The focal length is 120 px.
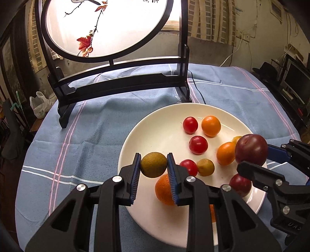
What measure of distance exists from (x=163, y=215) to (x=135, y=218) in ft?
0.136

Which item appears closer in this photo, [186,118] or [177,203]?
[177,203]

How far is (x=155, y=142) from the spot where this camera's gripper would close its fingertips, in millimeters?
79

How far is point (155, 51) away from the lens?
2.642 feet

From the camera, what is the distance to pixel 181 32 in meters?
0.194

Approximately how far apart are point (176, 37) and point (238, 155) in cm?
94.9

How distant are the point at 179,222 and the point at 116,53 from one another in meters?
0.332

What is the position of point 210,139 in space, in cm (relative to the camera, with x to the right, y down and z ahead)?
(11.0, 2.3, 21.0)

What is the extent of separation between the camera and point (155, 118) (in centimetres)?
22.0

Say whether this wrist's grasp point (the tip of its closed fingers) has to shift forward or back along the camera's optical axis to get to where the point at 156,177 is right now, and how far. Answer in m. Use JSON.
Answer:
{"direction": "back", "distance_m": 0.023}

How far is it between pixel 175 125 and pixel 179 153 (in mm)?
59

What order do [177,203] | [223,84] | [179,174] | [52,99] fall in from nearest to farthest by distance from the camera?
1. [177,203]
2. [179,174]
3. [223,84]
4. [52,99]

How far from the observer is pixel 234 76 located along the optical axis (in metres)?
0.398

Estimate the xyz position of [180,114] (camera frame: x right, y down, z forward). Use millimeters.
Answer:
(54, -27, 236)

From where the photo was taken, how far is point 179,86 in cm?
29.2

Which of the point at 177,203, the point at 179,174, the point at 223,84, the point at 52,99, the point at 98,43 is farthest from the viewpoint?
the point at 52,99

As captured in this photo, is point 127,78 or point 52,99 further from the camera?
point 52,99

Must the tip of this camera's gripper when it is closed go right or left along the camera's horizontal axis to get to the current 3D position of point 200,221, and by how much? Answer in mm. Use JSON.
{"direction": "right", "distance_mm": 23}

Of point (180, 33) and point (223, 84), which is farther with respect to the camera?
point (223, 84)

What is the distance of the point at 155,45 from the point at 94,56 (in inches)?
29.34

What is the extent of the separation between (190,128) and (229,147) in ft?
0.251

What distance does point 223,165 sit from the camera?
173 millimetres

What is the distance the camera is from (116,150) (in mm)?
215

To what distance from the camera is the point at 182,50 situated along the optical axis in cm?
22.3

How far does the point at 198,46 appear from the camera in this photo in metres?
0.752

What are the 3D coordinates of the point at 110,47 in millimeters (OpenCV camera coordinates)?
(-93, -175, 206)

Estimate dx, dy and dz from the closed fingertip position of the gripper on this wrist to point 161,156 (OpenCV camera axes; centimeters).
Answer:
(0.8, -0.7, -2.0)
